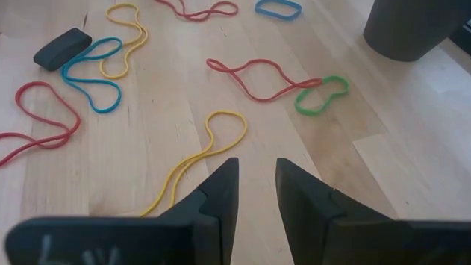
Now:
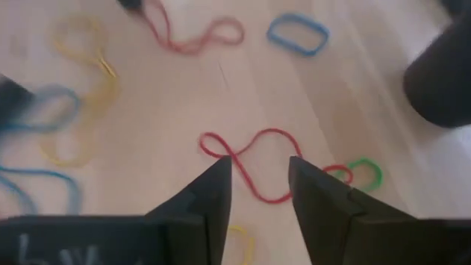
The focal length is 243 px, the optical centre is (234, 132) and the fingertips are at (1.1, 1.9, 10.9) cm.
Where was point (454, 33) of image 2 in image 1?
out of view
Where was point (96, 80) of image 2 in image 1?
[134, 35]
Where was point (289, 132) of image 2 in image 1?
[273, 61]
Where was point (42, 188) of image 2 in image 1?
[96, 90]
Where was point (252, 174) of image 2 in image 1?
[246, 83]
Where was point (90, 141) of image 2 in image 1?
[129, 65]
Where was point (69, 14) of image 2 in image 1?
[117, 1]
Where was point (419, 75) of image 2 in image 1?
[371, 24]
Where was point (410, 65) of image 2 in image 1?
[366, 22]
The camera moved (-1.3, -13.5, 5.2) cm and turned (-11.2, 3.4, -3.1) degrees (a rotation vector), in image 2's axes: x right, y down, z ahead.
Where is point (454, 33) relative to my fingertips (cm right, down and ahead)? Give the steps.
Match in image 1: out of view, so can't triangulate
Depth by eye ≈ 19.7 cm
Right of the camera ≈ 18.0 cm
Down from the camera ≈ -8.1 cm
Offset = (right, down, depth) - fingertips = (18.0, -8.1, 19.7) - (1.1, 1.9, 10.9) = (16.9, -10.0, 8.8) cm
Between the fingers? no
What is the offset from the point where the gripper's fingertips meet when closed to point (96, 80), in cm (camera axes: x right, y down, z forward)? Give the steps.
Match in image 1: (134, 35)
Lens distortion: small
Corrected for the turn = (134, 35) rotated by (11.2, -3.4, 3.1) degrees = (112, -36)
Shift in y = -36 - 80 = -116 px
Pixels from centre = -36 - 132 = -168 px
Depth = (focal length * move down - pixels from centre * move ahead) / shift = (243 * (-13.5) - (-168) * 5.2) / (-116) = (-3280.5 - (-873.6)) / (-116) = -2406.9 / (-116) = 20.7 cm
Right of the camera = (x - centre x) * depth / focal length = (96 - 234) * 20.7 / 243 = -11.8 cm
Down from the camera = (y - centre y) * depth / focal length = (80 - 132) * 20.7 / 243 = -4.4 cm
Offset = (right, down, depth) - fingertips = (-11.8, -4.4, 20.7) - (1.1, 1.9, 10.9) = (-12.9, -6.3, 9.8) cm
Between the fingers? no
